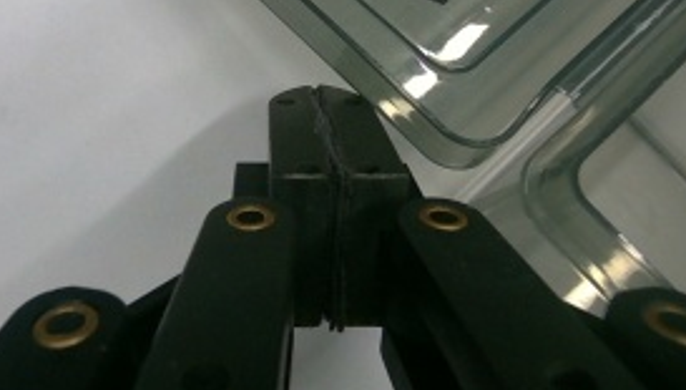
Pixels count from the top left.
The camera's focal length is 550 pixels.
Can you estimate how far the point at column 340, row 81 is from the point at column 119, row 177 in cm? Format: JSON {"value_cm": 4.9}
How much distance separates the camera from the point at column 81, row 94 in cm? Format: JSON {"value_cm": 10.5}
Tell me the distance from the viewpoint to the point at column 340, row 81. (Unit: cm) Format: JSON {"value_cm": 11.5}
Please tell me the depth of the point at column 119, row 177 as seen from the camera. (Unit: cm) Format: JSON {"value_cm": 10.4}
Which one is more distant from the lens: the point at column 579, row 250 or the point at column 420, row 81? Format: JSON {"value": "point at column 579, row 250"}
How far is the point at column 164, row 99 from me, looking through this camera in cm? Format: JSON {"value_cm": 10.8}
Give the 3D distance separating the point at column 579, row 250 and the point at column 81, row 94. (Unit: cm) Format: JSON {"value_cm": 10.7}
